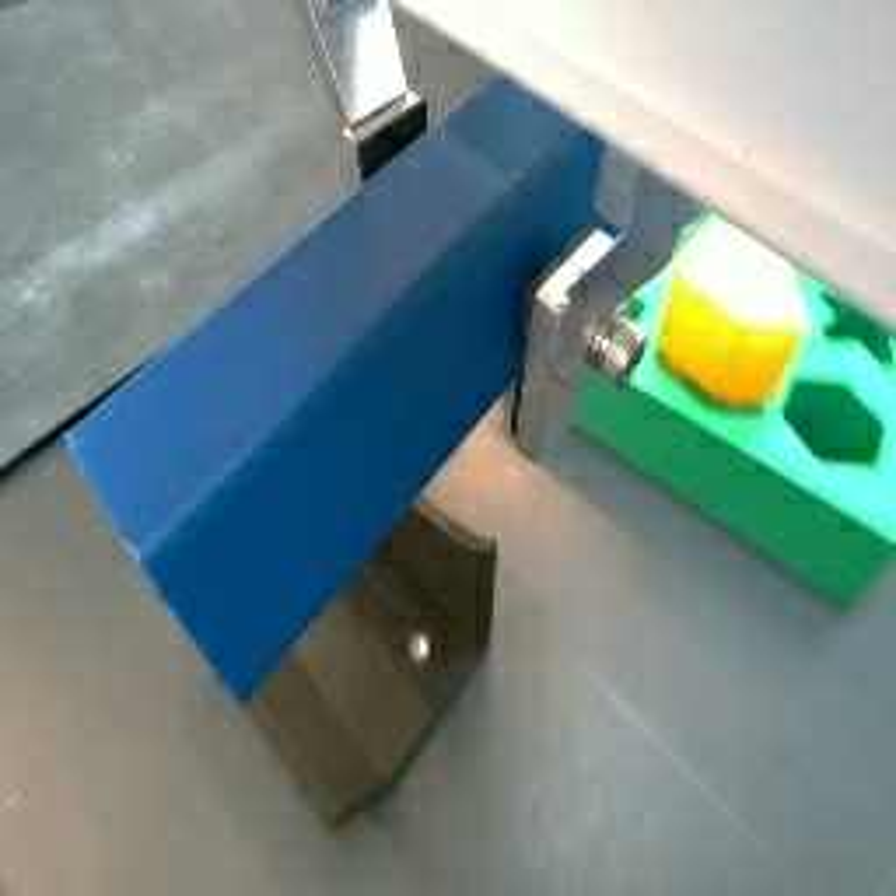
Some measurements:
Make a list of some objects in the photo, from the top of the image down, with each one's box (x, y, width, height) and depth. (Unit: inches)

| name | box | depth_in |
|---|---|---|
| yellow hexagonal block | [658, 220, 154, 190] | 10.5 |
| green shape sorter block | [578, 273, 318, 333] | 10.9 |
| dark metal bracket | [248, 500, 249, 322] | 11.2 |

